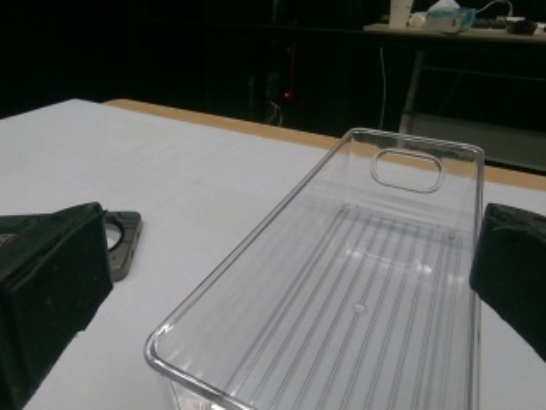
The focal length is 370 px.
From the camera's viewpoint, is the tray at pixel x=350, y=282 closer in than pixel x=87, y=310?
No.

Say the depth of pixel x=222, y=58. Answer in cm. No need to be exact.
151

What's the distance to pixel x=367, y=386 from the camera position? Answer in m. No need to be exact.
0.19

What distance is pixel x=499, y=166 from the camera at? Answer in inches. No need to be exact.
62

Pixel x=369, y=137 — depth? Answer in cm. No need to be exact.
31

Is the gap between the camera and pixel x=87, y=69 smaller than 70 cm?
No.

